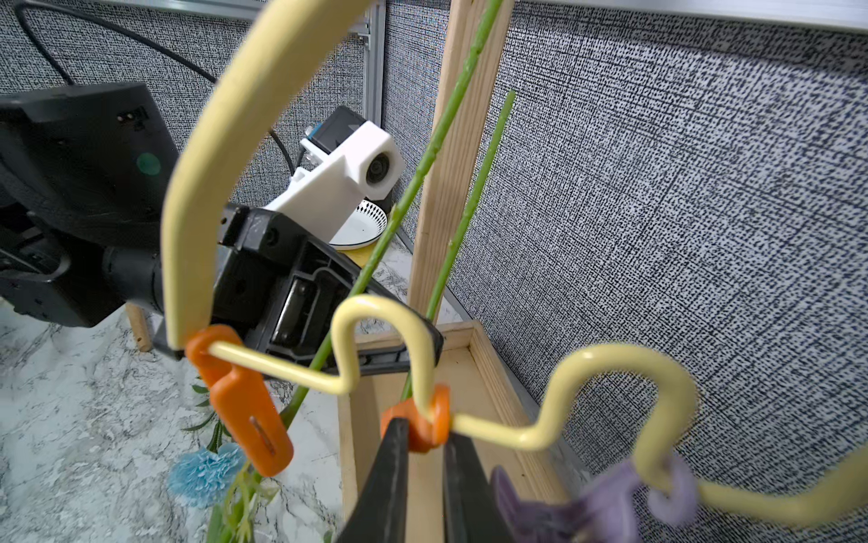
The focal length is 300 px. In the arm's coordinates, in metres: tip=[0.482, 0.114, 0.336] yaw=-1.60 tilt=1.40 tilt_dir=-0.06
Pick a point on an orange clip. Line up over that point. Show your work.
Orange clip: pixel (242, 404)
Spot straight below the gripper: (426, 437)
Gap right in the image ≈ -0.067 m
Gap up in the image ≈ 0.016 m
Image right, in the arm's axes = (cos(yaw), sin(yaw)) = (cos(-1.60), sin(-1.60)) = (-0.029, -1.000)
Image up, in the arm's axes = (-sin(yaw), cos(yaw)) = (1.000, -0.029)
Move = gap right × image right + gap up × image up = -0.067 × (-0.029, -1.000) + 0.016 × (1.000, -0.029) = (0.018, 0.067) m
Target = tip + move = (0.482, 0.114) + (0.018, 0.067) = (0.500, 0.181) m
Distance to move = √(0.018² + 0.067²) = 0.069 m
Already lined up (within 0.02 m)? 0.069 ≥ 0.02, so no
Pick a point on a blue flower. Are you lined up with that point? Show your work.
Blue flower: pixel (203, 473)
Spot straight below the gripper: (426, 437)
Gap right in the image ≈ -0.185 m
Gap up in the image ≈ 0.084 m (measured parallel to the ground, though from here the point appears below the landing spot)
Image right, in the arm's axes = (cos(yaw), sin(yaw)) = (cos(-1.60), sin(-1.60)) = (-0.029, -1.000)
Image up, in the arm's axes = (-sin(yaw), cos(yaw)) = (1.000, -0.029)
Move = gap right × image right + gap up × image up = -0.185 × (-0.029, -1.000) + 0.084 × (1.000, -0.029) = (0.089, 0.183) m
Target = tip + move = (0.482, 0.114) + (0.089, 0.183) = (0.571, 0.297) m
Distance to move = √(0.089² + 0.183²) = 0.203 m
Lined up (within 0.02 m)? 0.203 ≥ 0.02, so no
